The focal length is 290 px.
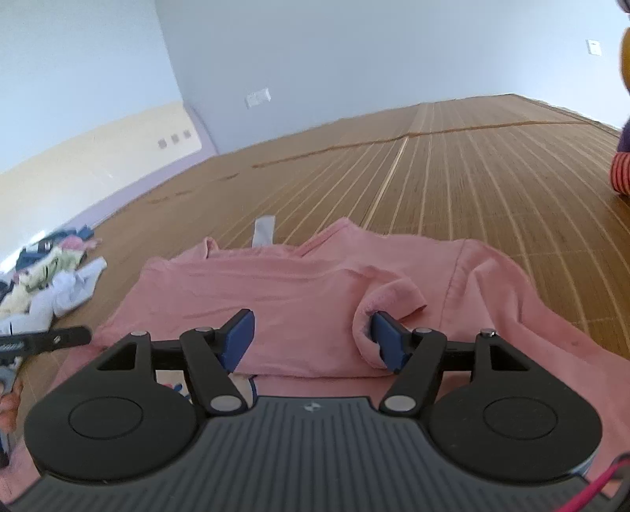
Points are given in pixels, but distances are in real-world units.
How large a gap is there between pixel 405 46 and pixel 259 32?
883 mm

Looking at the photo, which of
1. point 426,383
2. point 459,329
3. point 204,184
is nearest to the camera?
point 426,383

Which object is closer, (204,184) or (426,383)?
(426,383)

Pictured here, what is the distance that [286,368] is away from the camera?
14.6cm

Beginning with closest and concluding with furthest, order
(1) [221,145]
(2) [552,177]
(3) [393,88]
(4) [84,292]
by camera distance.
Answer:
1. (2) [552,177]
2. (4) [84,292]
3. (3) [393,88]
4. (1) [221,145]

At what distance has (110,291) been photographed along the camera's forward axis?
0.39 meters

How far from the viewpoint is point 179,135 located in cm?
175.5

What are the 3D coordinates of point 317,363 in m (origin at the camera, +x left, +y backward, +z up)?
(0.001, -0.141, -0.058)

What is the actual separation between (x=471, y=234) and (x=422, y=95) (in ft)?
4.51

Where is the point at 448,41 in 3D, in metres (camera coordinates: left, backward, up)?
(-0.642, -1.081, 1.028)

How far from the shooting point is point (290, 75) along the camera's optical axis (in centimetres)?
151.2

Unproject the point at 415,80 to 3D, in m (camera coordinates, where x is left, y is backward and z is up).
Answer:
(-0.499, -1.268, 0.865)

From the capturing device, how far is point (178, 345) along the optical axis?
8.2cm

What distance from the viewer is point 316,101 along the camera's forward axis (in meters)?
1.55

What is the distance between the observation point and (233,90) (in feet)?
5.59

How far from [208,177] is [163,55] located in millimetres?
1572

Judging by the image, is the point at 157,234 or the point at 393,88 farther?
the point at 393,88

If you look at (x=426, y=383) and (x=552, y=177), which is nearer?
(x=426, y=383)

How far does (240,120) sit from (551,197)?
6.323 feet

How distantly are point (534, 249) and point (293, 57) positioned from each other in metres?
1.71

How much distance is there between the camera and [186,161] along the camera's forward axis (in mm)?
1783

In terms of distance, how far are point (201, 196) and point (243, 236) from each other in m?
0.46

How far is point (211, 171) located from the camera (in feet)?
3.96
